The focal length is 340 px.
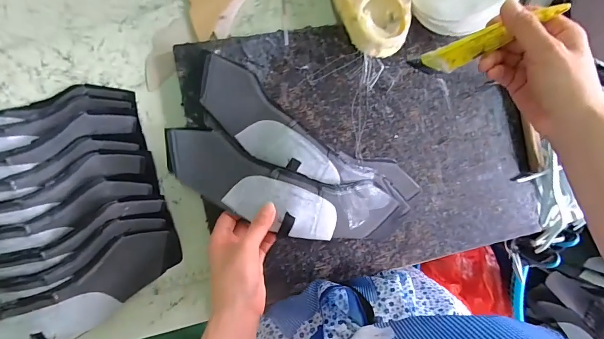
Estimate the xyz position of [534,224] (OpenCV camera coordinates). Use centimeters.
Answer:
(36.7, 8.6, 53.1)

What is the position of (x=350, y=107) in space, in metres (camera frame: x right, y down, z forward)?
(0.068, -0.087, 0.473)

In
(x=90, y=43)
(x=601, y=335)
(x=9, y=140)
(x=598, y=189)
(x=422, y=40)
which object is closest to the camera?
(x=598, y=189)

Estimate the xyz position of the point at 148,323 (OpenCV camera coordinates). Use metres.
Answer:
(-0.211, 0.211, 0.463)

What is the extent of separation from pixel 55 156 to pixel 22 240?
100 millimetres

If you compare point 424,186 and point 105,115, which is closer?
point 105,115

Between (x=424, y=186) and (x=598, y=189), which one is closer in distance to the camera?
(x=598, y=189)

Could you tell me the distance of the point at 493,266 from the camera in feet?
2.71

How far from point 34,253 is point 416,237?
1.597 feet

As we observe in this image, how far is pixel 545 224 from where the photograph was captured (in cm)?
56.2

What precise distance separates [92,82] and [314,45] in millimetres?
294

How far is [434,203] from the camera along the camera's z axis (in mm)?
503

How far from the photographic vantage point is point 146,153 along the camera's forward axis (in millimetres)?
428

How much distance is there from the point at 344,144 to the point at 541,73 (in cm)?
23.8

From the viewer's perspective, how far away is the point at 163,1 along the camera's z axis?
0.45 meters

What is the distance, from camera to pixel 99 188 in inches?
16.18

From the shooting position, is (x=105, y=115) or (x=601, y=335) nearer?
(x=105, y=115)

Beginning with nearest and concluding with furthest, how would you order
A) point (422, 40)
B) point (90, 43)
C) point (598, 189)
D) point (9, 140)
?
point (598, 189)
point (9, 140)
point (90, 43)
point (422, 40)

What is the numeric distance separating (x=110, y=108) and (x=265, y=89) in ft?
0.63

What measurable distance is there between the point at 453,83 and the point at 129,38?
0.46 metres

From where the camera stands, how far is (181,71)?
431 millimetres

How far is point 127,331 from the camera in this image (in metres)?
0.47

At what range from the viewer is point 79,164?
0.40m
